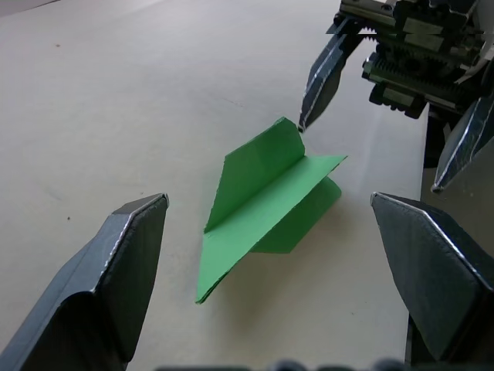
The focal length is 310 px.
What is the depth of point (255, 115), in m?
0.27
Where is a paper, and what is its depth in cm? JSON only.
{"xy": [275, 191], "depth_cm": 20.3}
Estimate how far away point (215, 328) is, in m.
0.16
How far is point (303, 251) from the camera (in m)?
0.19
